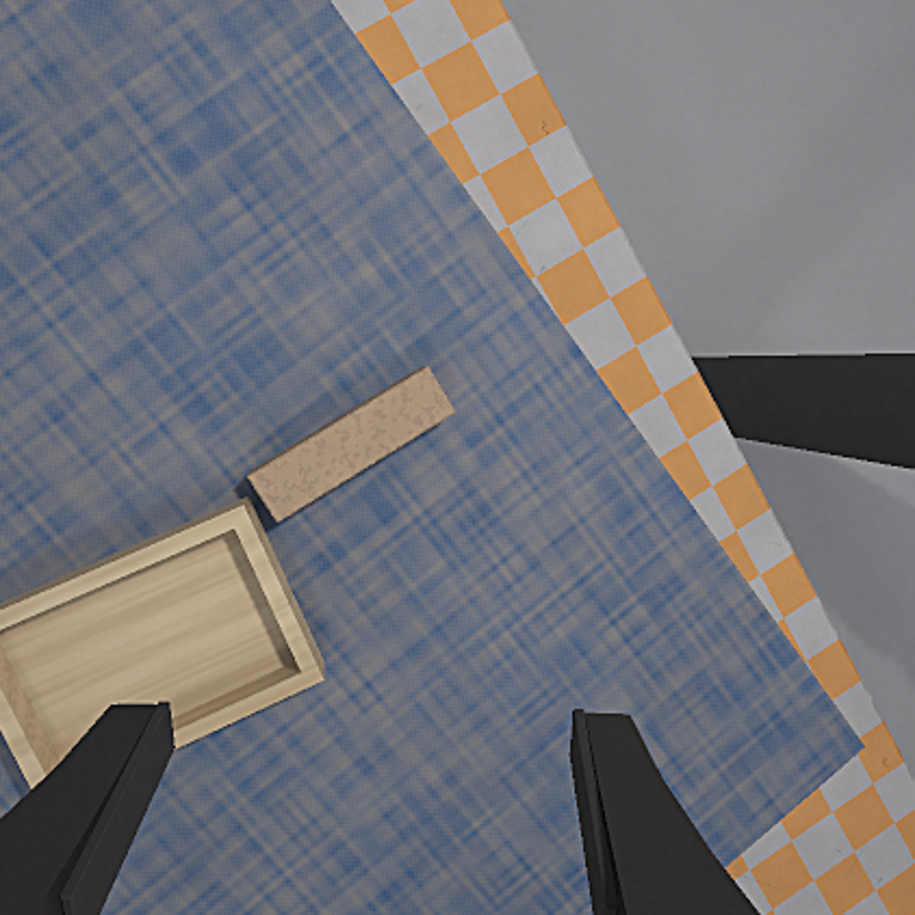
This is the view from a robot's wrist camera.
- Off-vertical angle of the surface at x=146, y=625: 90°
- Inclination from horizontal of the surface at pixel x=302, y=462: 1°
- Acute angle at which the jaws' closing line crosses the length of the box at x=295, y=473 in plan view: 32°
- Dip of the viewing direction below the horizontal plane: 79°
